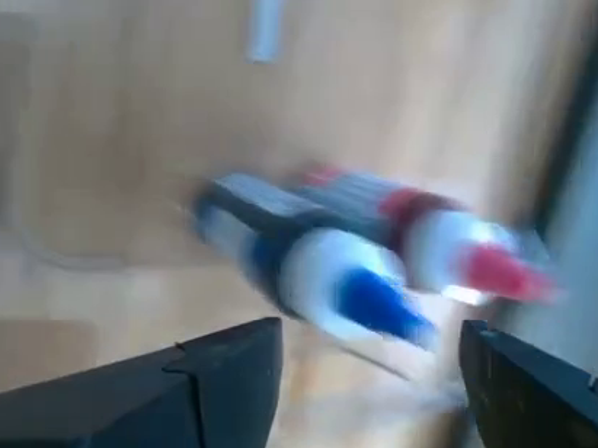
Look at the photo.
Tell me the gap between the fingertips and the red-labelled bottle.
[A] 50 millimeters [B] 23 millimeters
[A] 50 millimeters
